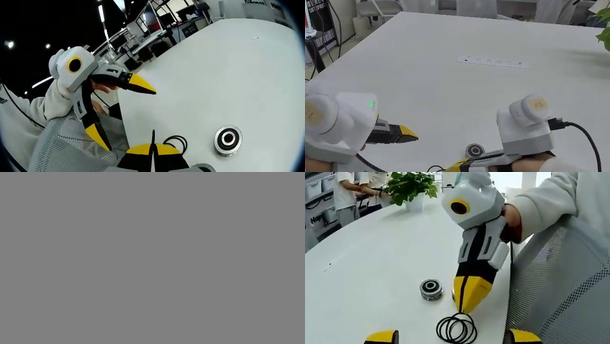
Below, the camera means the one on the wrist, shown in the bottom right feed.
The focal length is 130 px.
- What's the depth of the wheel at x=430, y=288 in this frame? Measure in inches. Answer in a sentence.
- From the lens, the wheel at x=430, y=288 is about 9.3 in away.
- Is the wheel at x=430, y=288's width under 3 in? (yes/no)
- Yes.
